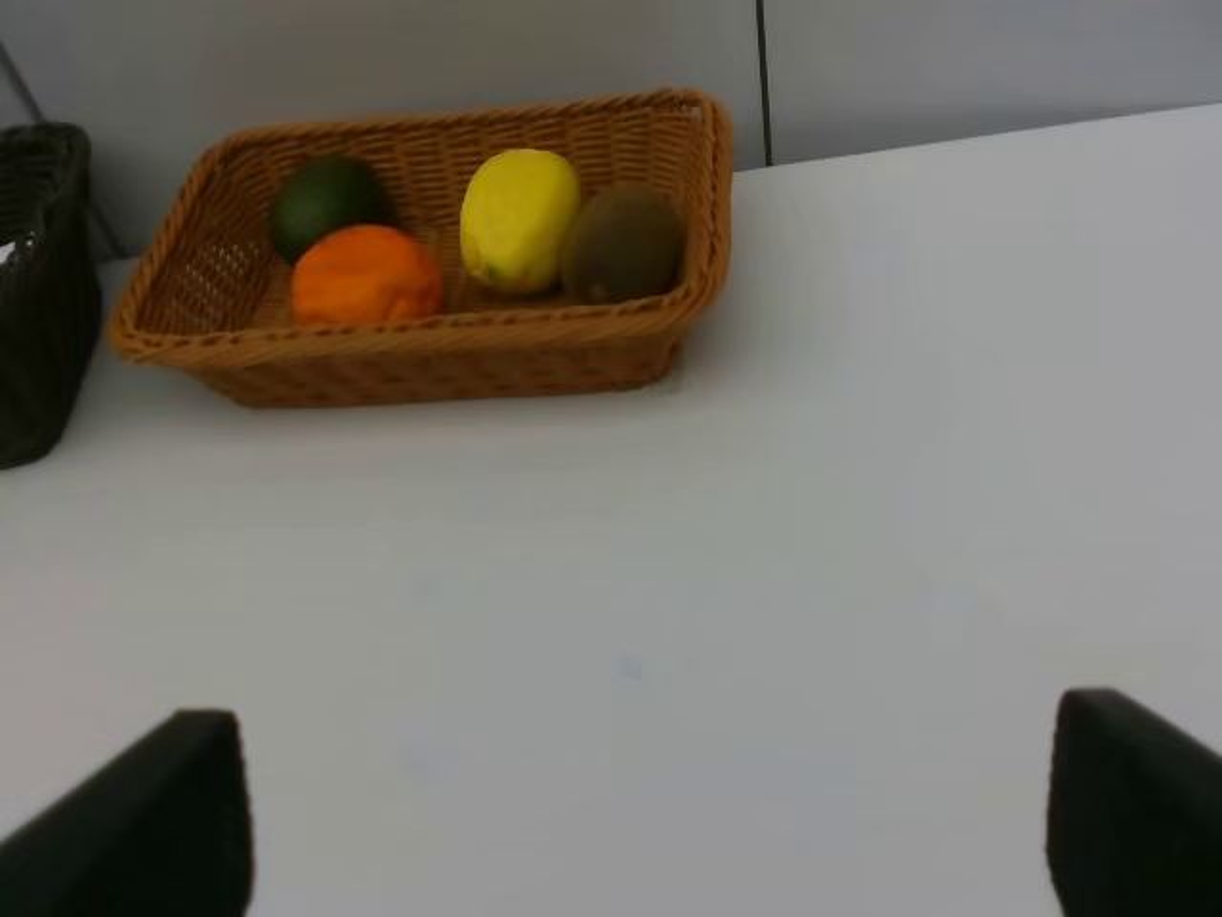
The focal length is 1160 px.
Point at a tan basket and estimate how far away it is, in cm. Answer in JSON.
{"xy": [440, 354], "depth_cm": 49.9}
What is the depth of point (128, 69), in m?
0.64
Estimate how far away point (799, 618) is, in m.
0.45
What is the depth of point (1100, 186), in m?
0.61
